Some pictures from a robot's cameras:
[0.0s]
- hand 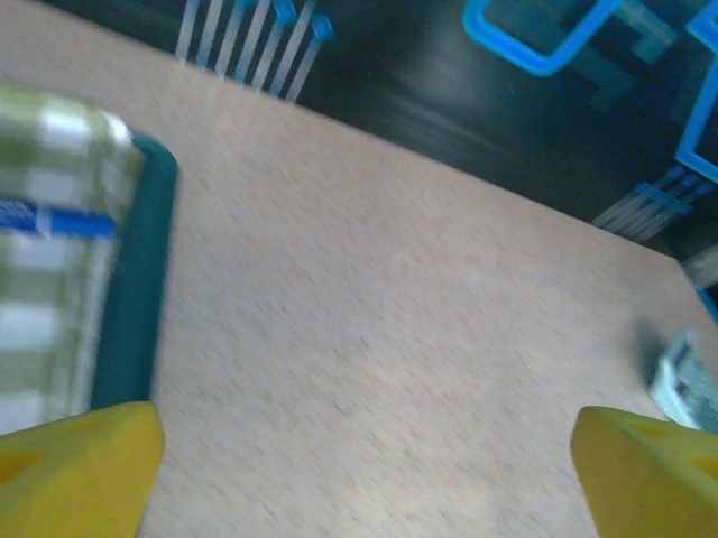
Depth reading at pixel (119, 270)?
10.3 inches
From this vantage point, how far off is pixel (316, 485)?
10.1 inches
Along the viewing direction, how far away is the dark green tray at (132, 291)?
10.3 inches
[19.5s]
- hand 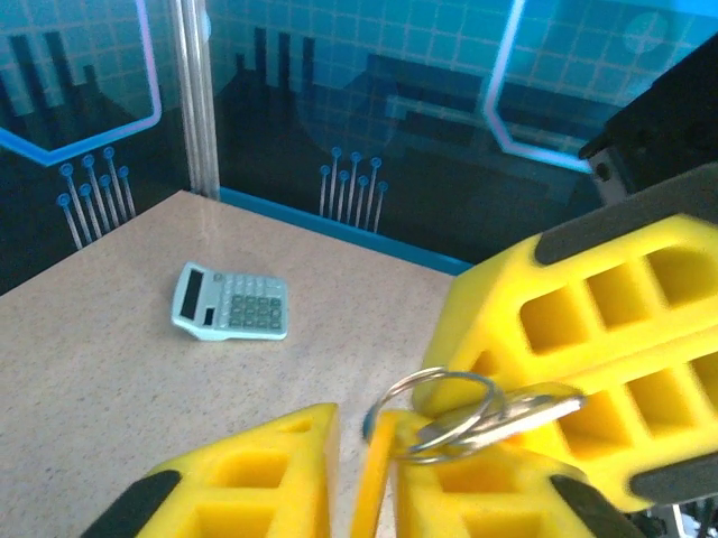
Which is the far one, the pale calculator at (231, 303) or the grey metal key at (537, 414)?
the pale calculator
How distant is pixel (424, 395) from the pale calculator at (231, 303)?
20.9 inches
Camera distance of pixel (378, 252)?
30.8 inches
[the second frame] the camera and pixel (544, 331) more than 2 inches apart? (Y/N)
Y
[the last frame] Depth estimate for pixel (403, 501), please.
2.8 inches
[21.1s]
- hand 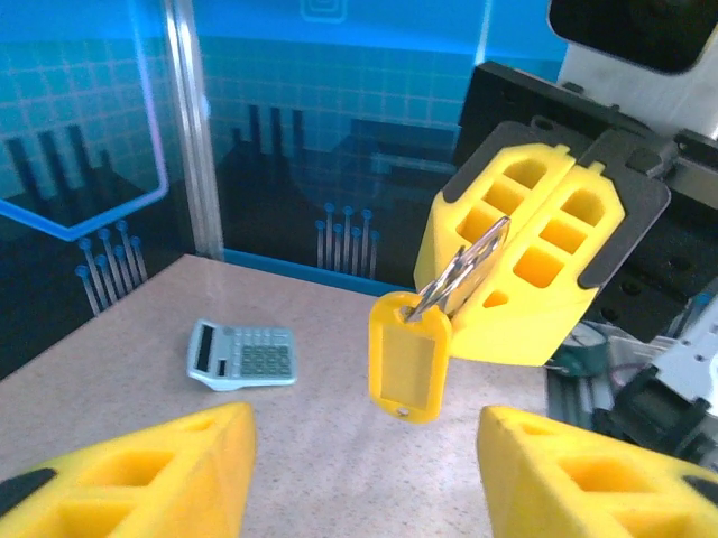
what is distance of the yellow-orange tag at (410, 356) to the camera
4.4 inches
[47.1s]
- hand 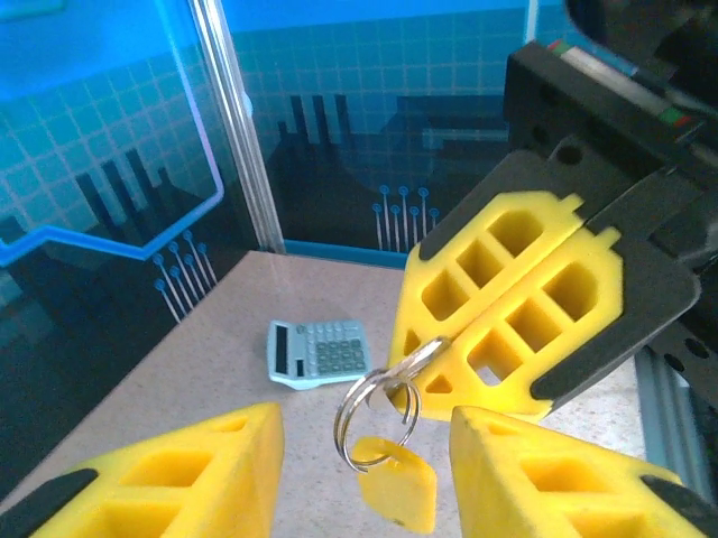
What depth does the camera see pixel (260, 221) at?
36.3 inches
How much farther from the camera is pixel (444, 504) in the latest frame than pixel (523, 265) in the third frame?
13.5 inches
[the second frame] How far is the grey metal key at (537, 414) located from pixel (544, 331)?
0.8 inches
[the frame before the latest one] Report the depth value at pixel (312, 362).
25.3 inches
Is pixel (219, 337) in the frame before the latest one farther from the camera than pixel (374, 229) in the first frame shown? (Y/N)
Y
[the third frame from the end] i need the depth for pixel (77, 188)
25.0 inches
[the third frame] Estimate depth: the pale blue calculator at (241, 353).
24.3 inches
